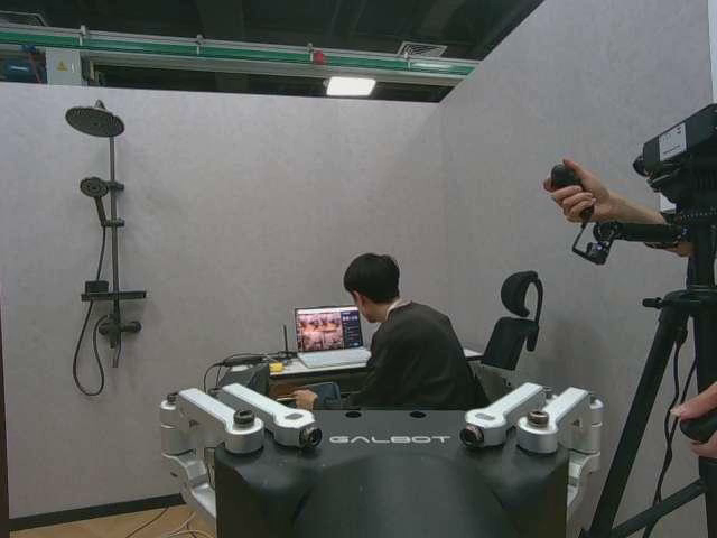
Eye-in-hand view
Question: how far away is the spot at pixel <596, 272> from the camera in this shot
Measure in cm.
Answer: It's about 151 cm away.

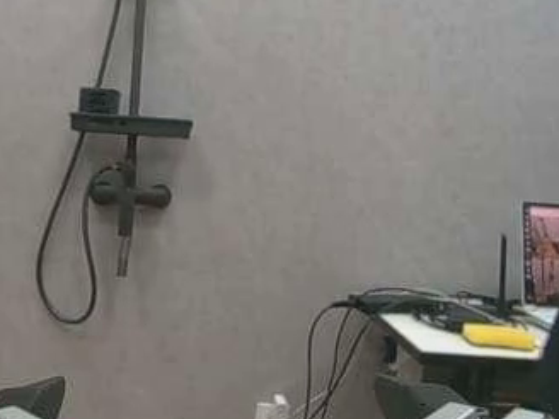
Question: how far away is the spot at pixel <452, 38> from the camera in this shot
Measure in cm.
Answer: It's about 170 cm away.

